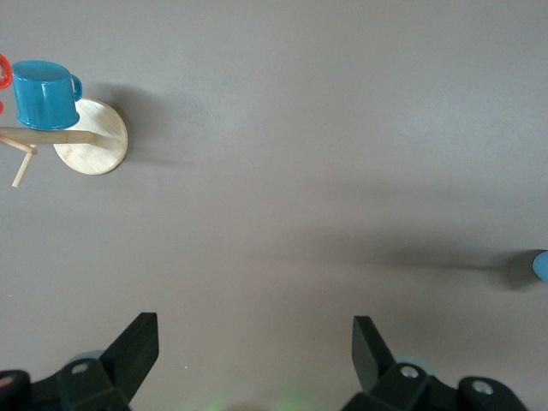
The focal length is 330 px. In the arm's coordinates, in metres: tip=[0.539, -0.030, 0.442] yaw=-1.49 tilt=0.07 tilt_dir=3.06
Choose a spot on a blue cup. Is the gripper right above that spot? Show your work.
Blue cup: pixel (46, 90)
Going straight down, the gripper lands at: (273, 204)
Error right in the image: about -0.286 m
Error up in the image: about 0.178 m
Image right, in the arm's axes = (cos(yaw), sin(yaw)) = (cos(-1.49), sin(-1.49)) = (0.081, -0.997)
Image up, in the arm's axes = (-sin(yaw), cos(yaw)) = (0.997, 0.081)
Move = error right * image right + error up * image up = -0.286 * (0.081, -0.997) + 0.178 * (0.997, 0.081) = (0.154, 0.300) m
Goal = tip + move = (0.539, -0.030) + (0.154, 0.300) = (0.693, 0.270) m
Length of the move = sqrt(0.154^2 + 0.300^2) = 0.337 m
Lined up (within 0.02 m)? 0.337 >= 0.02, so no
